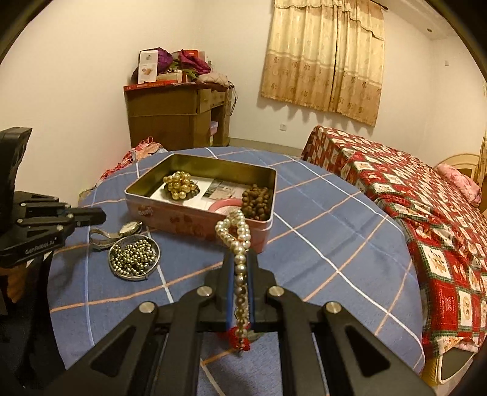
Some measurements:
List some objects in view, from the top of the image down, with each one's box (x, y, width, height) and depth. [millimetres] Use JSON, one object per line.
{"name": "white box", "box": [138, 50, 21, 34], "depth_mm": 914}
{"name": "white box", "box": [157, 70, 26, 13], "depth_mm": 1067}
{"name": "brown wooden desk", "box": [125, 83, 107, 68], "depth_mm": 1108}
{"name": "round bowl of beads", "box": [163, 171, 37, 30], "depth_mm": 280}
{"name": "pink ring", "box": [208, 198, 34, 14], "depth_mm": 282}
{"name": "wristwatch", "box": [89, 221, 54, 30], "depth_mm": 212}
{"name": "round bowl of beads", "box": [109, 235, 51, 46], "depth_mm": 180}

